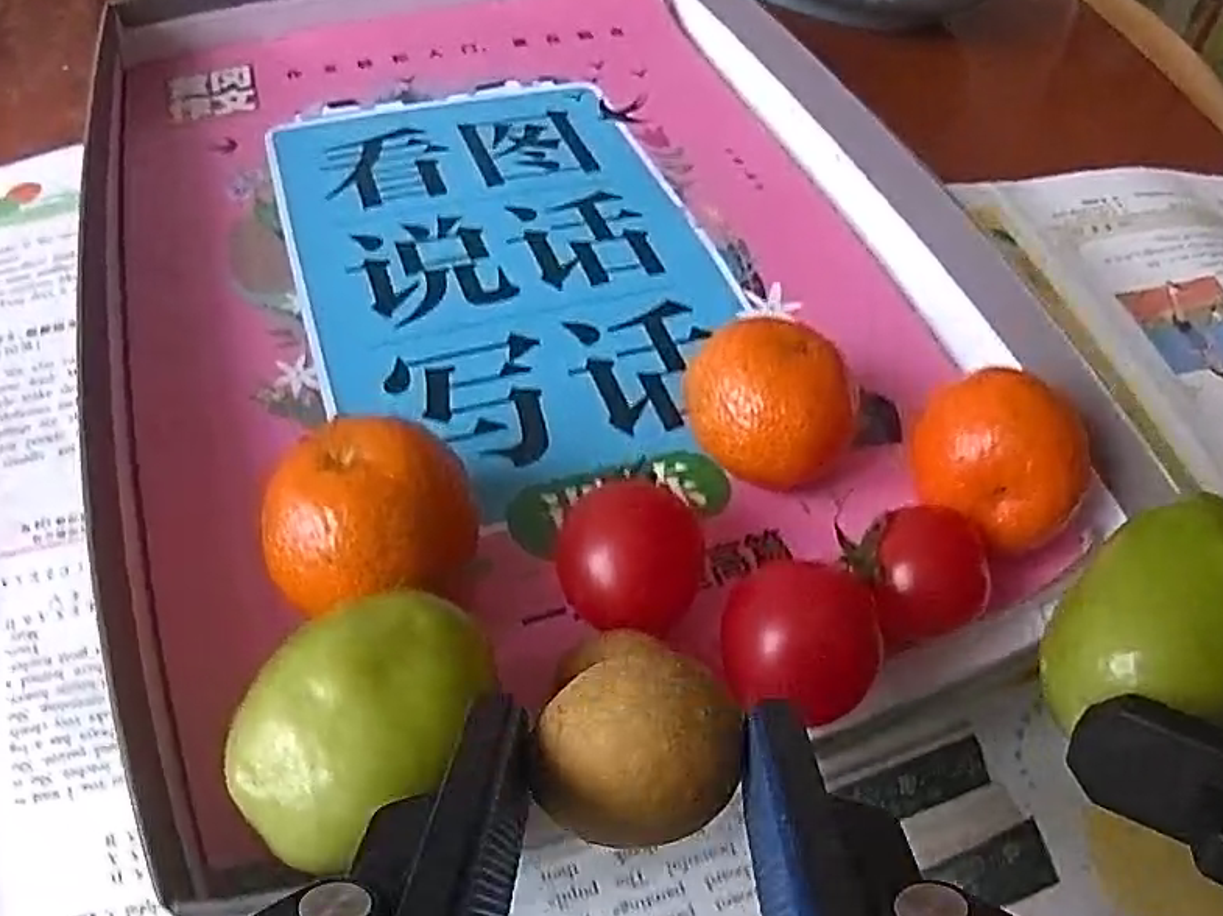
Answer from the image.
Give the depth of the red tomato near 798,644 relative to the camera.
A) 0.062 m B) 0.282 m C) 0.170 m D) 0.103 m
C) 0.170 m
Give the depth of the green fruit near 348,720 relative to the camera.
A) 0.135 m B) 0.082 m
A) 0.135 m
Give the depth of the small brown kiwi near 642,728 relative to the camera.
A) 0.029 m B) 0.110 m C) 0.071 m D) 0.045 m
B) 0.110 m
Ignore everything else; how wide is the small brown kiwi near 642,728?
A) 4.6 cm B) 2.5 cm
B) 2.5 cm
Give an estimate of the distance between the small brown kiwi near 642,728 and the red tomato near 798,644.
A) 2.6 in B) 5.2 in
A) 2.6 in
